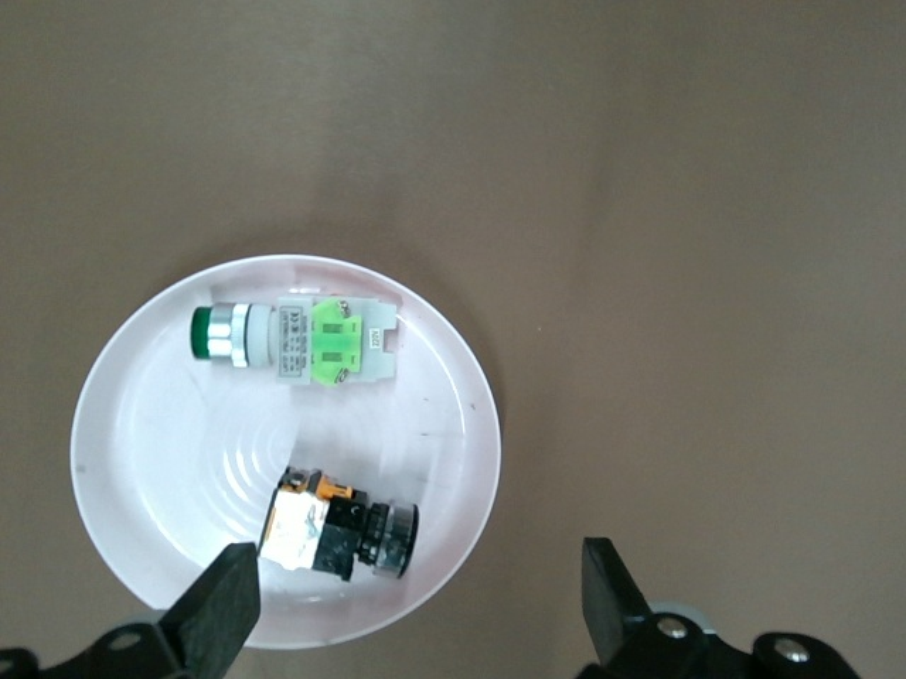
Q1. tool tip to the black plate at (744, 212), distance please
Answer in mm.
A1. Black plate not visible

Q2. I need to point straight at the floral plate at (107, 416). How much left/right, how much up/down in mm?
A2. Not found

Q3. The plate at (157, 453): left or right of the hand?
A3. left

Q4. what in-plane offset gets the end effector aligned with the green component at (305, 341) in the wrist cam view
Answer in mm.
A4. left: 52 / up: 59

